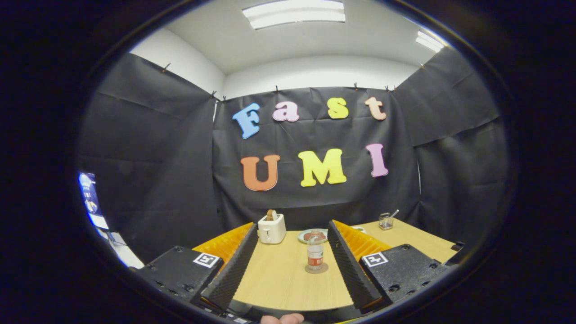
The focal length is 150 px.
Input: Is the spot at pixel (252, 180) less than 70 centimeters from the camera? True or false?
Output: false
